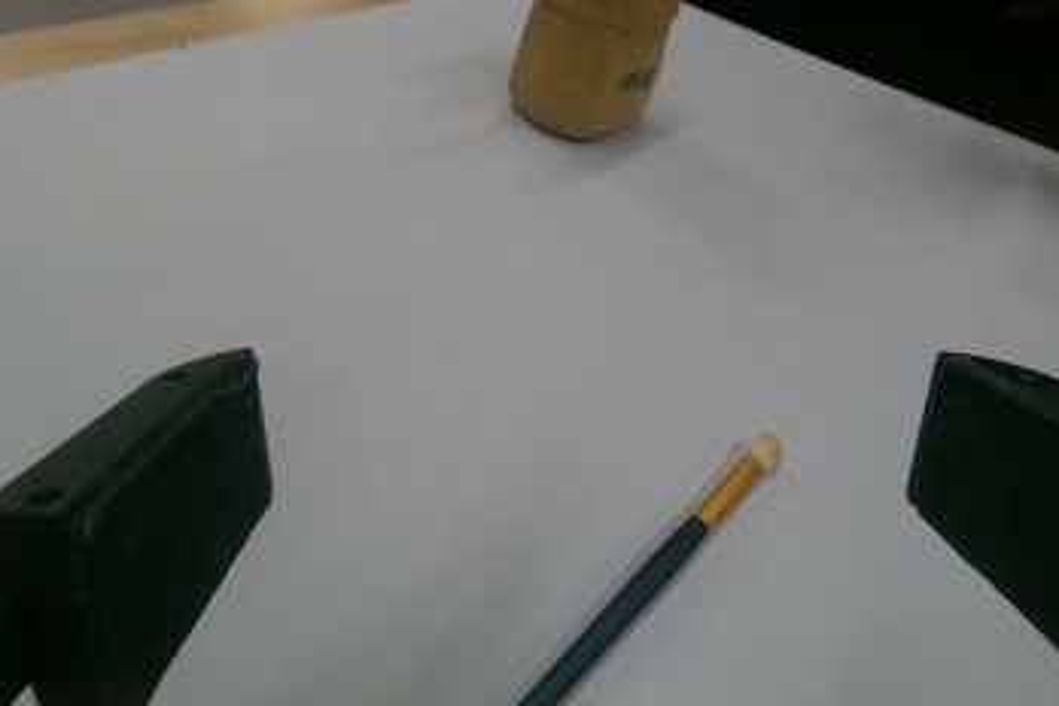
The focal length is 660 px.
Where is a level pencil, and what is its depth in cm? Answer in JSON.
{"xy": [759, 464], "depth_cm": 21.6}
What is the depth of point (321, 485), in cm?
18.8
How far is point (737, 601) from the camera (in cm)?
18.6
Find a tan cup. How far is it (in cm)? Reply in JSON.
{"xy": [588, 56], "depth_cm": 32.3}
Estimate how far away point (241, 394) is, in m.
0.084
